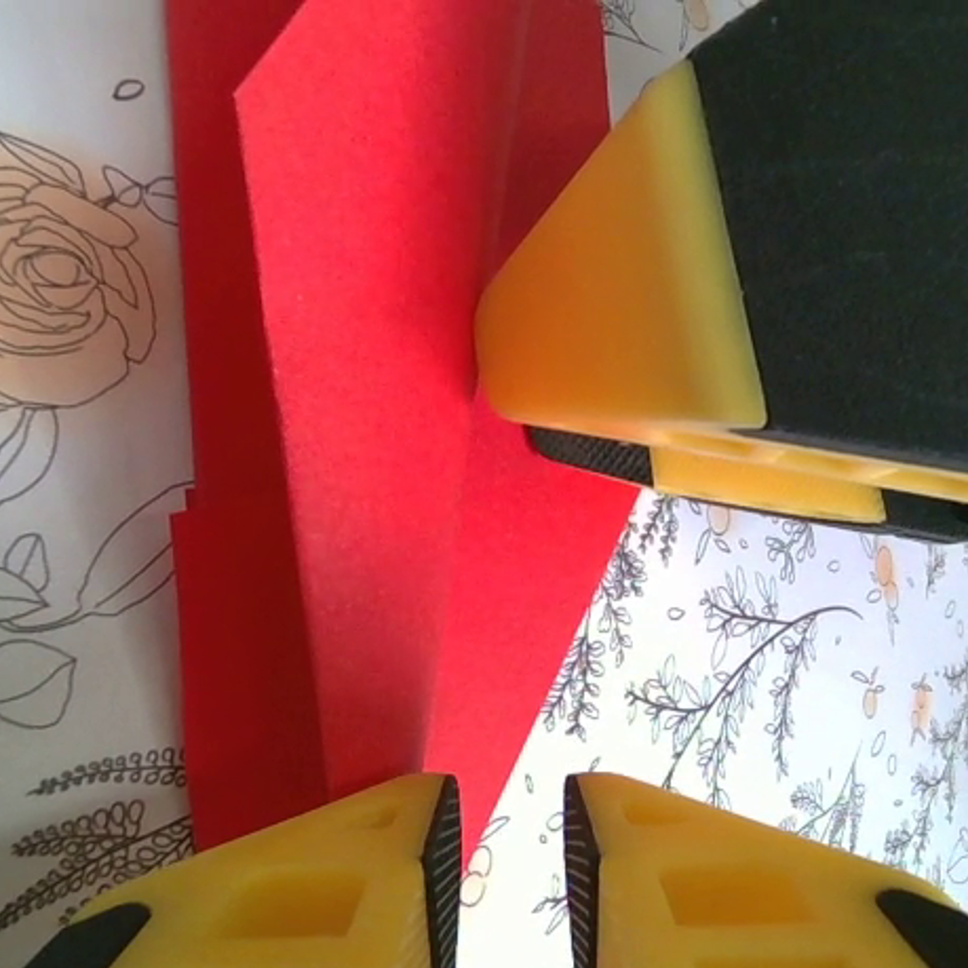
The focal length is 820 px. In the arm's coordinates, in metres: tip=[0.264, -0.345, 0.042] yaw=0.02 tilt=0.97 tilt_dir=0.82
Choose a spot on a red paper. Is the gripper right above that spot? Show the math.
Red paper: pixel (412, 578)
Spot straight below the gripper: (374, 785)
Gap right in the image ≈ -0.006 m (measured in the arm's xy plane; from this camera angle, the point appears right of the landing spot)
Gap up in the image ≈ 0.027 m
Image right, in the arm's axes = (cos(yaw), sin(yaw)) = (cos(0.02), sin(0.02)) = (1.000, 0.020)
Image up, in the arm's axes = (-sin(yaw), cos(yaw)) = (-0.020, 1.000)
Move = gap right × image right + gap up × image up = -0.006 × (1.000, 0.020) + 0.027 × (-0.020, 1.000) = (-0.007, 0.027) m
New position = tip + move = (0.264, -0.345) + (-0.007, 0.027) = (0.257, -0.318) m
Distance to move = √((-0.007)² + 0.027²) = 0.028 m
Lined up (within 0.02 m)? 0.028 ≥ 0.02, so no
